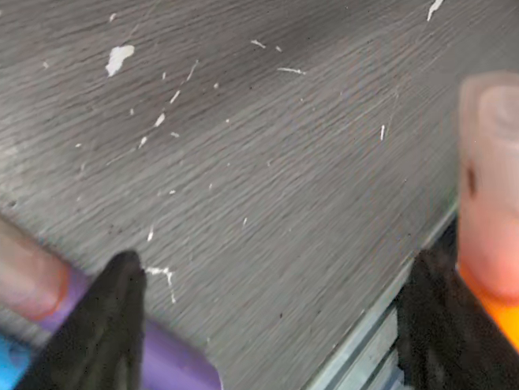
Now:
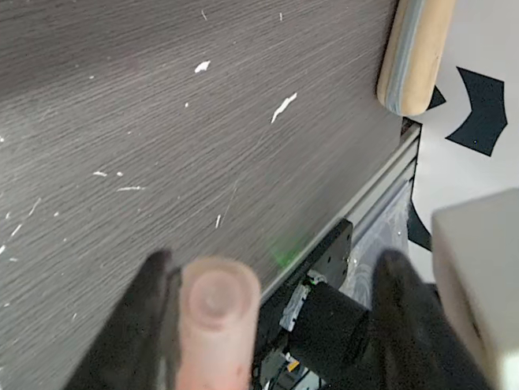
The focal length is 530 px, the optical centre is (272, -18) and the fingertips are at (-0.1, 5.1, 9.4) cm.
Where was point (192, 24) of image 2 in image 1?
out of view
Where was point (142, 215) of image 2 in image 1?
[306, 106]
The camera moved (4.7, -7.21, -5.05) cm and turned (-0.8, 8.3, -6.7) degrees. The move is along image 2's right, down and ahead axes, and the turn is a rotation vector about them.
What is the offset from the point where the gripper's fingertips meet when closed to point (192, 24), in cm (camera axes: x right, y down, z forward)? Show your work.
Match in image 1: out of view, so can't triangulate
Estimated depth ≈ 30.2 cm
Right of the camera ≈ -4.5 cm
Down from the camera ≈ 2.2 cm
Offset = (right, down, depth) - fingertips = (-4.5, 2.2, 30.2) - (-0.1, 5.1, 9.4) = (-4.4, -2.9, 20.8) cm
Would the fingertips close on that exact spot? no
